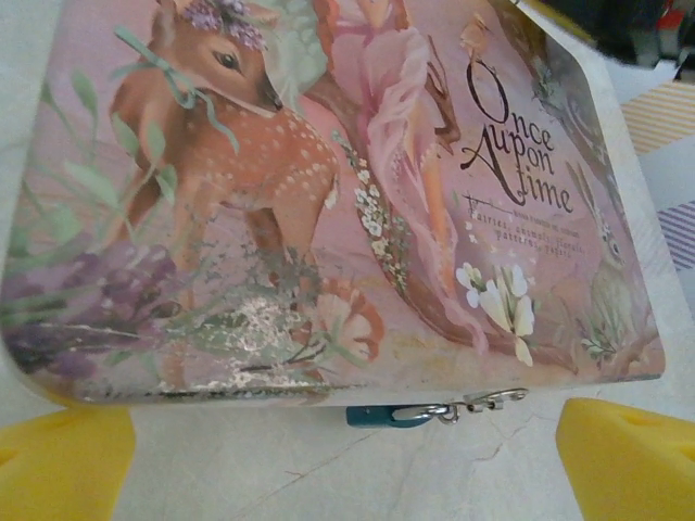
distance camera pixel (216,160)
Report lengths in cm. 8.1 cm
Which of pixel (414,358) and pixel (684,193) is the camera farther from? pixel (684,193)
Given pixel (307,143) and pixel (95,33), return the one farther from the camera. pixel (307,143)
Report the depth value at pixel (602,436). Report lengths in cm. 7.9 cm
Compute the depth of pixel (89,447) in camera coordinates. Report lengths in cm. 7.9 cm
